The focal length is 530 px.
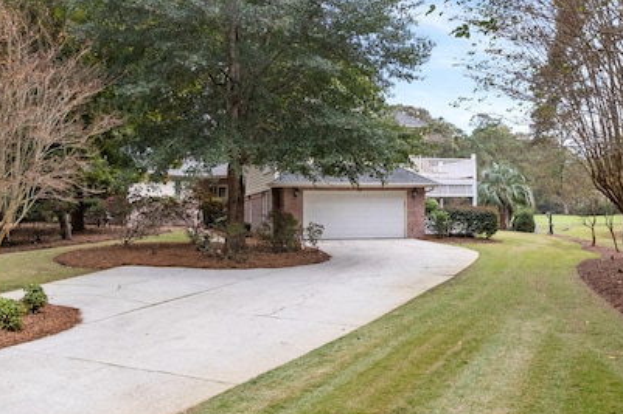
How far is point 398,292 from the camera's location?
9132 mm

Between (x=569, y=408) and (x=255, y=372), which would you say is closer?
(x=569, y=408)

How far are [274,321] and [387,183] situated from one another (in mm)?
13261

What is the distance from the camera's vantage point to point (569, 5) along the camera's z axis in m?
7.76

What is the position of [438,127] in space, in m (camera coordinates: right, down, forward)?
(10.63, -6.64, 44.07)

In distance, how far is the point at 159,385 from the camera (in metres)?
4.74

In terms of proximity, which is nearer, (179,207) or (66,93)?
(66,93)

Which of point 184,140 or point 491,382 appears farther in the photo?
point 184,140

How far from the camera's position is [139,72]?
11497 millimetres

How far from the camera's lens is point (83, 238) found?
19.4 m

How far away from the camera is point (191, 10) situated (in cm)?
1053

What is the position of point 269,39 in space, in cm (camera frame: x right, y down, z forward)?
(-97, -388, 1210)

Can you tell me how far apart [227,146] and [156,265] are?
3.47m

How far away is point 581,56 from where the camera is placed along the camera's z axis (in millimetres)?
8688

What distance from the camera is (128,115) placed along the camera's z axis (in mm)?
11770

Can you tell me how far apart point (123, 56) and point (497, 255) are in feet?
36.6

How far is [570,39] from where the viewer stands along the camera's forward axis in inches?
329

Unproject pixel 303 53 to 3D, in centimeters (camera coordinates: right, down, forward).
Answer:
(-17, -342, 1164)

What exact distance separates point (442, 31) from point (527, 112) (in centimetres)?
311

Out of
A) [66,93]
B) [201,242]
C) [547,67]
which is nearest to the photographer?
[66,93]

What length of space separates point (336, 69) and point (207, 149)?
3191 millimetres

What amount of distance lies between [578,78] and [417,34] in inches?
161

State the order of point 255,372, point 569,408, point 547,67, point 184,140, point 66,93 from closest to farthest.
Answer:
point 569,408
point 255,372
point 66,93
point 547,67
point 184,140
